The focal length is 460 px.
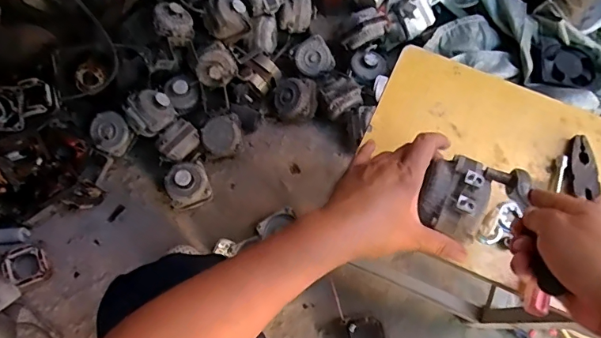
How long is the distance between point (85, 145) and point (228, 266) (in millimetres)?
644

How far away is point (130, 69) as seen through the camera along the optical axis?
926 mm

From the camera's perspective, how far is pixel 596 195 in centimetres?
49.6

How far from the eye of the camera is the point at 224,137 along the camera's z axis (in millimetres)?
913

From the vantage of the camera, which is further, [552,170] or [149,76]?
[149,76]

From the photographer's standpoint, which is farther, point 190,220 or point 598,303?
point 190,220

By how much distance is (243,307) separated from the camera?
1.185 ft

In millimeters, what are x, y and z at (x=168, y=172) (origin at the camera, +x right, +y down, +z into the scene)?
(-257, 7, 886)

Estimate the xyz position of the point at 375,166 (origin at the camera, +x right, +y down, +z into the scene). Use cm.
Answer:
(6.8, -0.3, 41.5)

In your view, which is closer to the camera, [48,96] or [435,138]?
[435,138]

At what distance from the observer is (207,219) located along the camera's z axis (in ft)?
3.17

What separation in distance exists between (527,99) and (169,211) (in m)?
0.68

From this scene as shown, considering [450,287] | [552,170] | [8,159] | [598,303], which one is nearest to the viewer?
[598,303]

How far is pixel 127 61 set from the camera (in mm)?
914

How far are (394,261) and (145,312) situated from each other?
25.31 inches

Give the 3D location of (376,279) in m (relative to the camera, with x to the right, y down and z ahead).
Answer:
(0.150, 0.219, 0.897)

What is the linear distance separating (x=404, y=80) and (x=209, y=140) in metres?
0.49

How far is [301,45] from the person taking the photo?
0.98m

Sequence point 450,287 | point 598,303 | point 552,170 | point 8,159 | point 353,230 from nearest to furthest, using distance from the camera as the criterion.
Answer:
point 598,303, point 353,230, point 552,170, point 8,159, point 450,287

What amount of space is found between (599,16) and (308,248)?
3.430 ft

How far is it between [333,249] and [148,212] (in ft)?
2.12

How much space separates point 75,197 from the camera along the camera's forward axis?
856 millimetres

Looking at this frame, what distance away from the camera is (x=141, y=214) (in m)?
0.93
